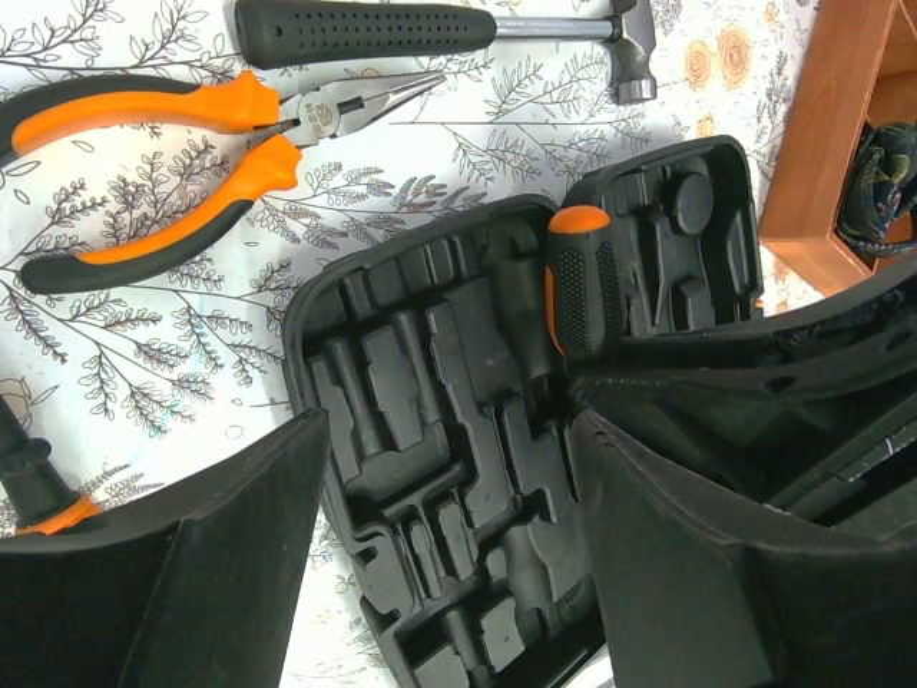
### Suppose the hammer seen at (431, 26) is moved to where the orange-and-black screwdriver seen at (581, 294) now sits. Which way does it go in the image, left or right? Answer in JSON.
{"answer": "right"}

### Splitting the picture with one vertical line so the orange-and-black screwdriver seen at (581, 294) and the hammer seen at (431, 26) land on different sides, which side gets the orange-and-black screwdriver seen at (581, 294): left or right? Answer in JSON.
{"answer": "right"}

### A scan reads the image's pixels row by row starting from the bottom. Which does it reach first, the orange-and-black screwdriver seen at (581, 294) or the hammer seen at (431, 26)? Answer in JSON.
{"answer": "the orange-and-black screwdriver"}

### Pulling the pliers seen at (161, 108) toward the side edge of the photo it's closest to: right or left? Answer in JSON.
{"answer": "left"}

### To slide the pliers seen at (161, 108) away from the centre of the photo, which side of it should you push on, left or right? Answer in JSON.
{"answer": "right"}

